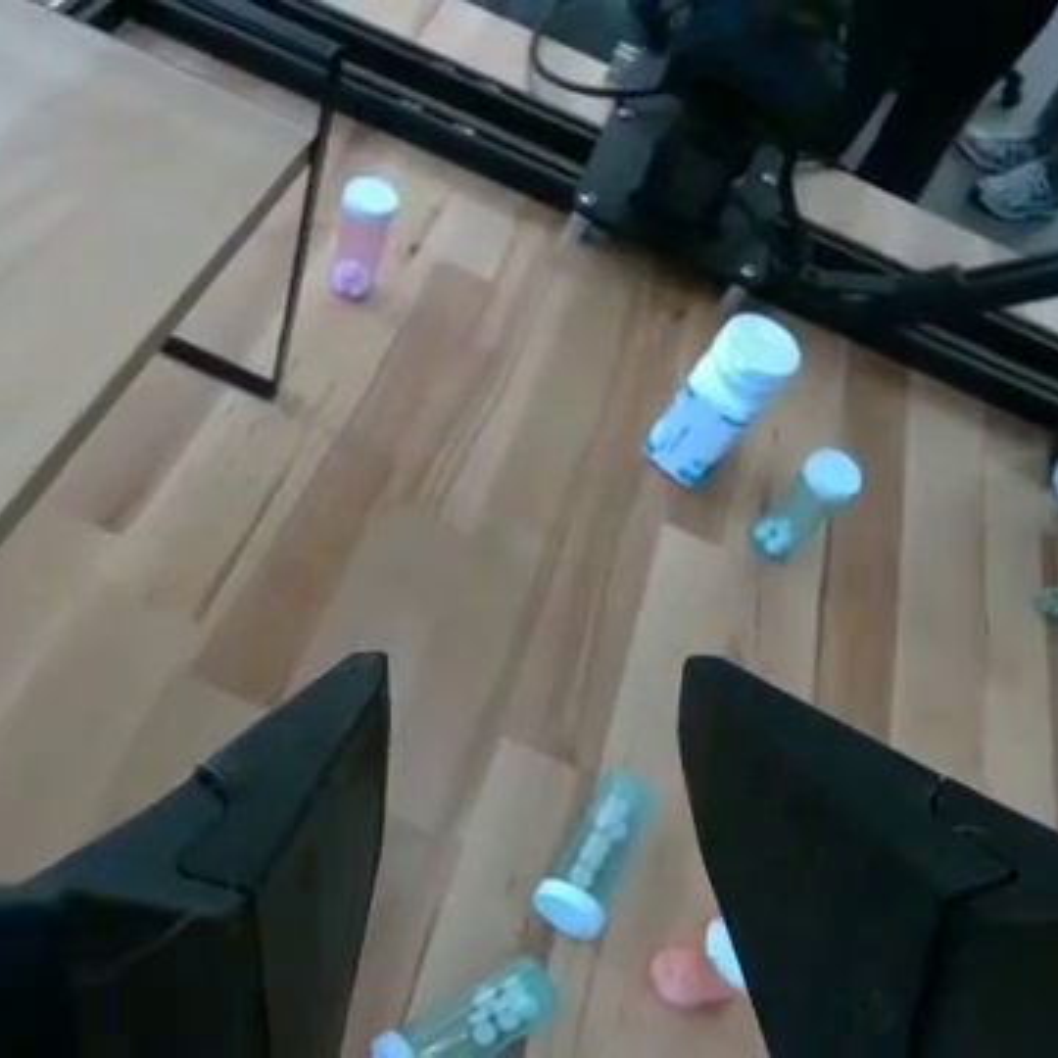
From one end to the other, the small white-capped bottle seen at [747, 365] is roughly 3.6 inches.
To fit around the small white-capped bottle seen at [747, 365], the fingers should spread 1.4 inches.
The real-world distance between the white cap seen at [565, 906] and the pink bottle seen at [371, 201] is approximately 13.1 inches.
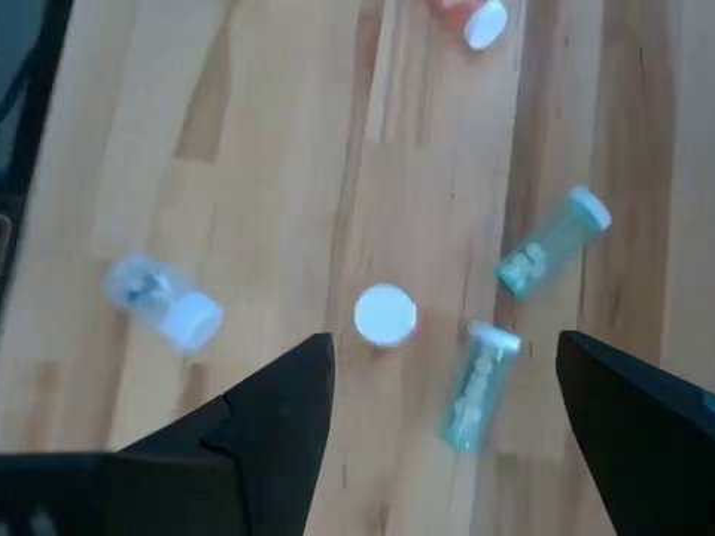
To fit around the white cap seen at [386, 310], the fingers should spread 1.1 inches.
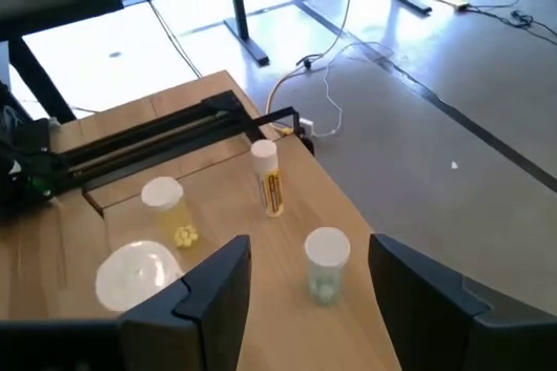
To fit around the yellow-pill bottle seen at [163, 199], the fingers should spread 0.9 inches.
